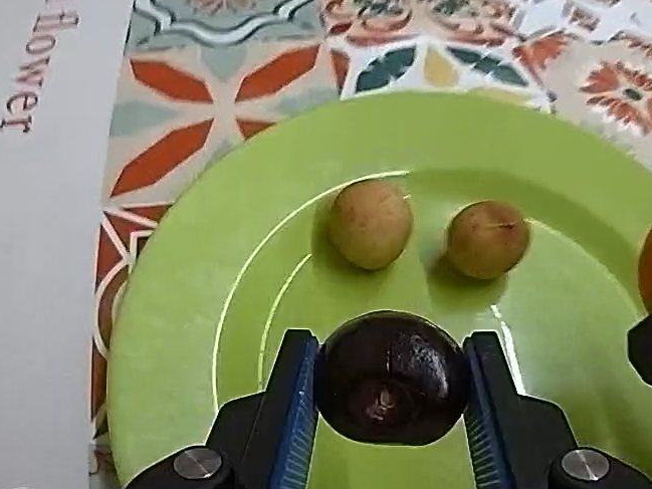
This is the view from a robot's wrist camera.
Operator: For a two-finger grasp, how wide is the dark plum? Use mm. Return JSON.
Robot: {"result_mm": 27}
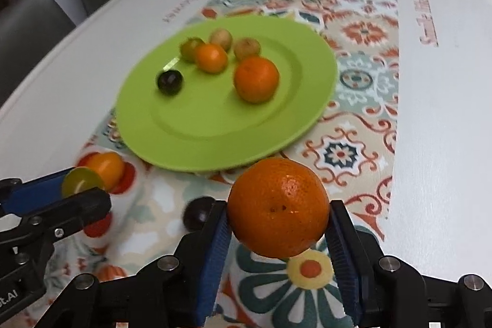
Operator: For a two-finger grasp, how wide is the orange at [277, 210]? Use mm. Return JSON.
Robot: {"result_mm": 40}
